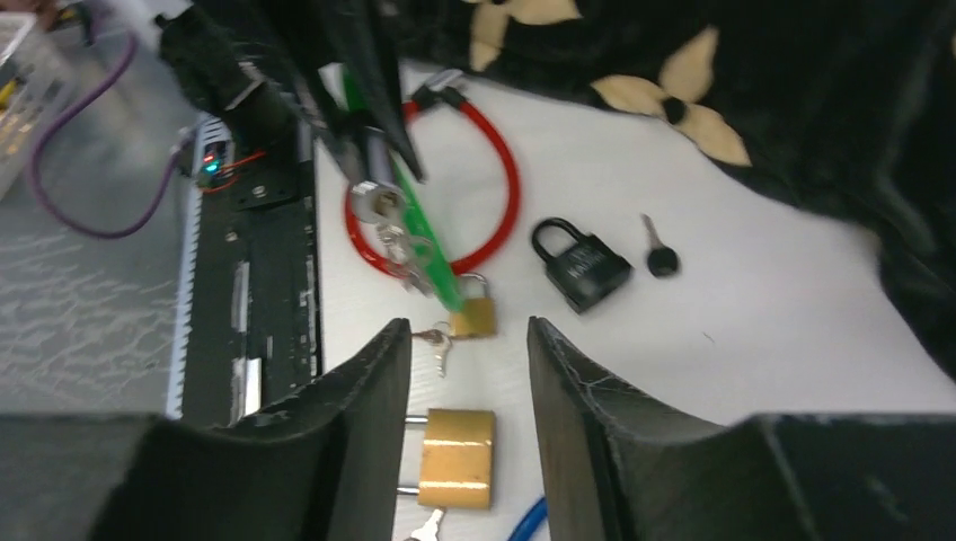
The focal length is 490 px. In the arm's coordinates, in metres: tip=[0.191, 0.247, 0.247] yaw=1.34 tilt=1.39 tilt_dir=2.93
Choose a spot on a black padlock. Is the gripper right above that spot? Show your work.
Black padlock: pixel (589, 271)
Where the gripper would land: (504, 448)
Offset right in the image ~ 0.072 m
Offset up in the image ~ 0.129 m
Image right, in the arm's axes = (cos(yaw), sin(yaw)) = (cos(1.34), sin(1.34)) = (0.229, 0.973)
Image up, in the arm's axes = (-sin(yaw), cos(yaw)) = (-0.973, 0.229)
Move = offset right * image right + offset up * image up = 0.072 * (0.229, 0.973) + 0.129 * (-0.973, 0.229) = (-0.109, 0.100) m
Goal = tip + move = (0.191, 0.247) + (-0.109, 0.100) = (0.082, 0.347) m
Length of the move = sqrt((-0.109)**2 + 0.100**2) = 0.148 m
Lined up (within 0.02 m)? 0.148 >= 0.02, so no
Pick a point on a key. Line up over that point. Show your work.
Key: pixel (662, 256)
Where the gripper would land: (504, 448)
Offset right in the image ~ 0.137 m
Offset up in the image ~ 0.150 m
Image right, in the arm's axes = (cos(yaw), sin(yaw)) = (cos(1.34), sin(1.34)) = (0.229, 0.973)
Image up, in the arm's axes = (-sin(yaw), cos(yaw)) = (-0.973, 0.229)
Move = offset right * image right + offset up * image up = 0.137 * (0.229, 0.973) + 0.150 * (-0.973, 0.229) = (-0.115, 0.168) m
Goal = tip + move = (0.191, 0.247) + (-0.115, 0.168) = (0.076, 0.415) m
Length of the move = sqrt((-0.115)**2 + 0.168**2) = 0.204 m
Lined up already (within 0.02 m)? 0.204 >= 0.02, so no
